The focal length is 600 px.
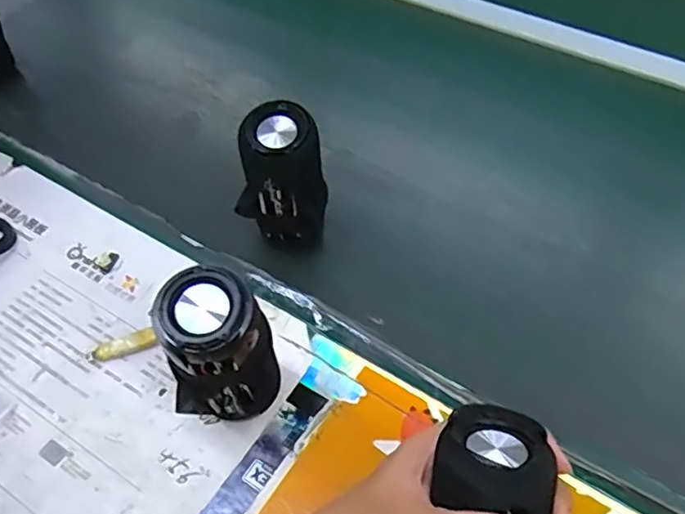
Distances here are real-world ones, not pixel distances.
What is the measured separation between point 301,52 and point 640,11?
64.4 cm

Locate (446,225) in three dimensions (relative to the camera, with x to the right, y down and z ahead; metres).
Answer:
(0.111, -0.033, 0.636)

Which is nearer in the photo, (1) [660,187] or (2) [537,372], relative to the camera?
(2) [537,372]

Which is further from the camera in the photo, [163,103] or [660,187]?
[660,187]

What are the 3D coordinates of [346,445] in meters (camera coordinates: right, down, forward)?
(0.003, 0.146, 0.454)

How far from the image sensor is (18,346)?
0.521 meters

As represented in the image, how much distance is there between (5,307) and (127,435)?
0.183m

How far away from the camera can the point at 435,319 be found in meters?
0.662

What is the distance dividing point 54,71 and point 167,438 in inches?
24.58

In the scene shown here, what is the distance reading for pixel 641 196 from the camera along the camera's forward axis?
1.107 m

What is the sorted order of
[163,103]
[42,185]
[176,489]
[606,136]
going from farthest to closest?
[606,136]
[163,103]
[42,185]
[176,489]

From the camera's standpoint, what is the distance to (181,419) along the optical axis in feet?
1.546

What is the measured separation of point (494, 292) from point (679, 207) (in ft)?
1.974

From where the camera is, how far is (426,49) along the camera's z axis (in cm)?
123.3

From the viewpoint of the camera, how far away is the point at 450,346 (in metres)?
0.666

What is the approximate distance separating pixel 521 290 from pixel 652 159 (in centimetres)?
56.8

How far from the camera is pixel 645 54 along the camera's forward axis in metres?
0.856

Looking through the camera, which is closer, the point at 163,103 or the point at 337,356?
the point at 337,356

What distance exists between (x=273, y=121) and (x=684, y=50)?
2.950 ft

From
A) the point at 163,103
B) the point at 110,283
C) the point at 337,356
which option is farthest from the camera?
the point at 163,103

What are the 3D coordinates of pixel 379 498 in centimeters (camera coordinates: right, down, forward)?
(2.2, 14.0, 34.0)

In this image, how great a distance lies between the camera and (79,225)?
23.33 inches

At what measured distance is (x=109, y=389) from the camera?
49.3 centimetres
